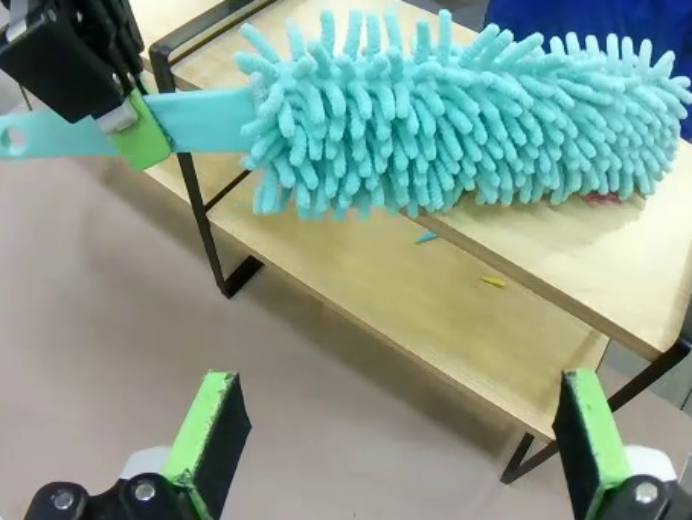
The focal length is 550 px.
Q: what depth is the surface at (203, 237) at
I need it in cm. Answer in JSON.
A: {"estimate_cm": 57.3}
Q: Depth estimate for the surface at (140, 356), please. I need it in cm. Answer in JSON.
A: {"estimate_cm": 62.6}
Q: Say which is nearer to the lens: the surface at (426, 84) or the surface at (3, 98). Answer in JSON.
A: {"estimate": "surface at (426, 84)"}
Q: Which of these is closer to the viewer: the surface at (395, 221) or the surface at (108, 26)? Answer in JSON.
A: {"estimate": "surface at (108, 26)"}
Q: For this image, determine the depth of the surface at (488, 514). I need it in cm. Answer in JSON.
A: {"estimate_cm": 53.5}
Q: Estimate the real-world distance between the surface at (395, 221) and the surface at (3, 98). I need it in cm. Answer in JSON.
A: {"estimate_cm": 242.6}
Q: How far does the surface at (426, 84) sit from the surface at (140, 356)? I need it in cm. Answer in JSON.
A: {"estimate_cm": 51.0}
